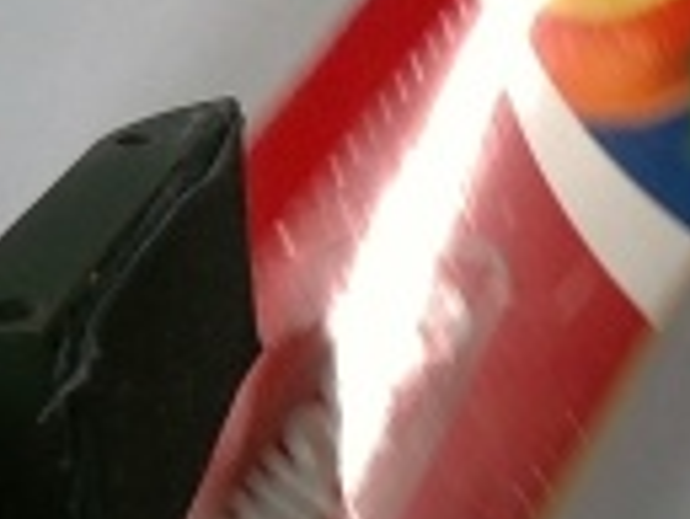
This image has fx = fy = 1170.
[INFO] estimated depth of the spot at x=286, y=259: 133 millimetres
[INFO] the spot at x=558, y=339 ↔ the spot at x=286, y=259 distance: 32 millimetres
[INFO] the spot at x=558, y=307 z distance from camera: 128 millimetres
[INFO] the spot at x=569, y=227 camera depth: 130 millimetres
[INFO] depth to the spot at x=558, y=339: 128 millimetres
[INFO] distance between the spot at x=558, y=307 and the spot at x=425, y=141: 24 millimetres
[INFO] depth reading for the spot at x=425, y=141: 134 millimetres
